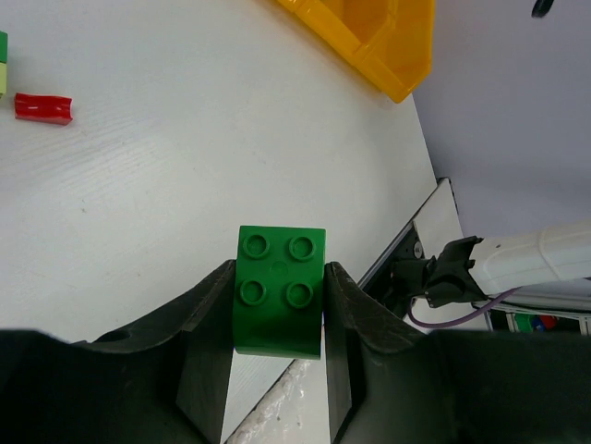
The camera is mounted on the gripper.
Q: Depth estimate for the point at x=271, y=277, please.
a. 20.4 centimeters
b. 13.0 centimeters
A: b
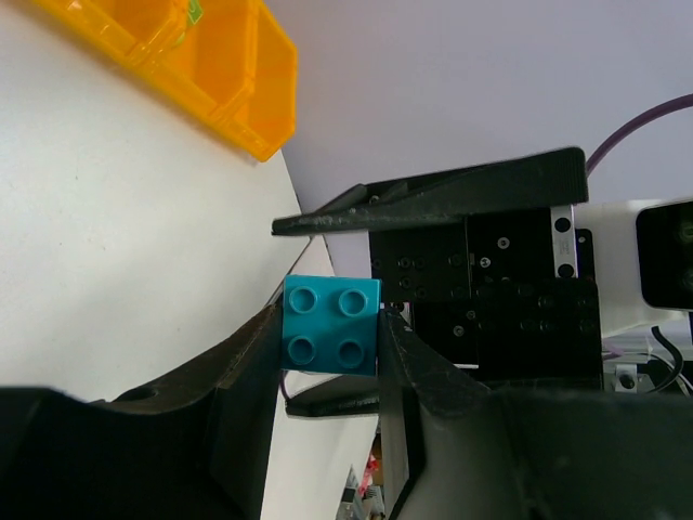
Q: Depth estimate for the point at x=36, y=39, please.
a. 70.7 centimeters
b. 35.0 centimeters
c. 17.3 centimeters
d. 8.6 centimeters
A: b
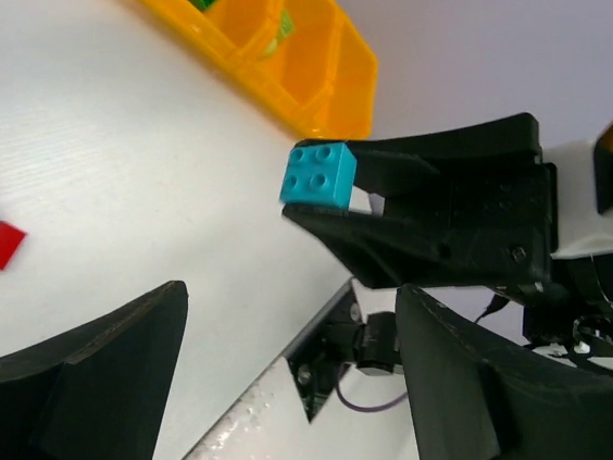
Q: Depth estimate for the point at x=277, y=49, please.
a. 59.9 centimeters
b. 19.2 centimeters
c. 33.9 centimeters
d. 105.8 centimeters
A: a
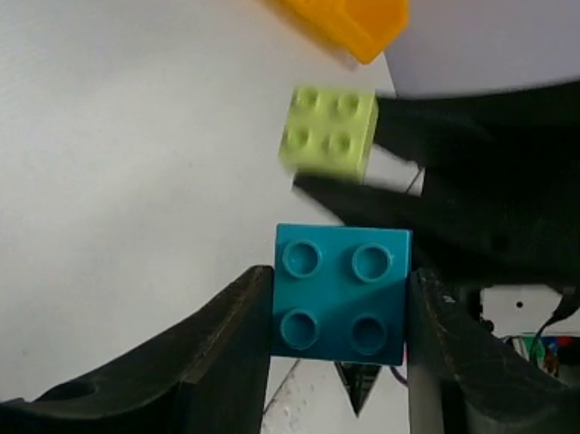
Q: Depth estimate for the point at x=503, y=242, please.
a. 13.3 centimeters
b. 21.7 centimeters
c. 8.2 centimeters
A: b
